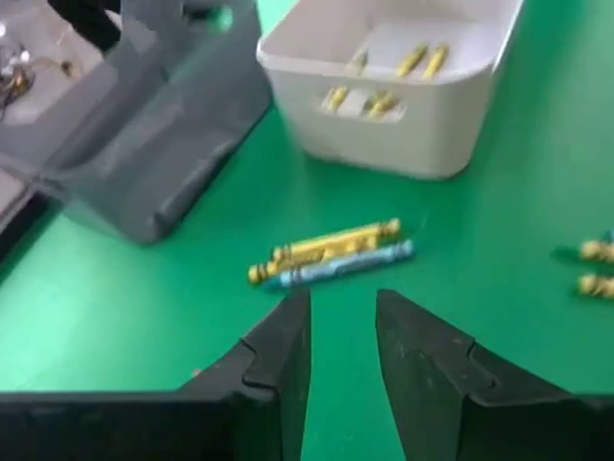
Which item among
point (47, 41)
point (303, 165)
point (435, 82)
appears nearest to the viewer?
point (435, 82)

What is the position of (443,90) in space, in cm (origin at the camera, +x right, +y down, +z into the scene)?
(6.7, -6.9, 20.4)

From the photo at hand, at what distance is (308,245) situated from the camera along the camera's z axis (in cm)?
24.9

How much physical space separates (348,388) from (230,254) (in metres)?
0.11

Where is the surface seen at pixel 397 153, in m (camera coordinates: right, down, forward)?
(0.056, -0.048, 0.257)

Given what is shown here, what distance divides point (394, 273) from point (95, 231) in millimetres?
222

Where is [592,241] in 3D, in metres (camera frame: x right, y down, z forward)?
(0.152, 0.006, 0.219)

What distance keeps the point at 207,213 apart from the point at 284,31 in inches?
5.21

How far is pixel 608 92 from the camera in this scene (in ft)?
0.91

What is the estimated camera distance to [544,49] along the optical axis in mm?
316

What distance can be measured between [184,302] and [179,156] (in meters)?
0.10

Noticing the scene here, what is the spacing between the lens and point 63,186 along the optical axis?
229mm

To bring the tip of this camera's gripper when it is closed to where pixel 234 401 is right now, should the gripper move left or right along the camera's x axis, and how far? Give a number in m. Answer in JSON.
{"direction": "left", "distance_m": 0.016}

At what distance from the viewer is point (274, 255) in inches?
9.89

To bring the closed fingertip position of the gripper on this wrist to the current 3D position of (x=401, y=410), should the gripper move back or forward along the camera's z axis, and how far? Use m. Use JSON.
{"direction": "back", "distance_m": 0.024}

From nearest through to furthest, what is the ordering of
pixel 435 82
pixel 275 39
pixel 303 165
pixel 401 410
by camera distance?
pixel 401 410
pixel 435 82
pixel 275 39
pixel 303 165

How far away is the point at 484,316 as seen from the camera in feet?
0.69

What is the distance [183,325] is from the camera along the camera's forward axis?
245 mm

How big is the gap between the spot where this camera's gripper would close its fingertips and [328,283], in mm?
131

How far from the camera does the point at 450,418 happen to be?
6.3 centimetres

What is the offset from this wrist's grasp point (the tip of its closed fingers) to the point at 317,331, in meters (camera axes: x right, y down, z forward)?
(-0.004, 0.034, 0.115)

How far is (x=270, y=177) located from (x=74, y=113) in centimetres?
17.9

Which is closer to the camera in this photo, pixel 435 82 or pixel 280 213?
pixel 435 82

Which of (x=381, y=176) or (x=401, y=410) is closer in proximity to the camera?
(x=401, y=410)

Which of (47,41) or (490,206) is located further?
(47,41)

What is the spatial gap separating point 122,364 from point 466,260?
0.20 meters

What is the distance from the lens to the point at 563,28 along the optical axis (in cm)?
32.4
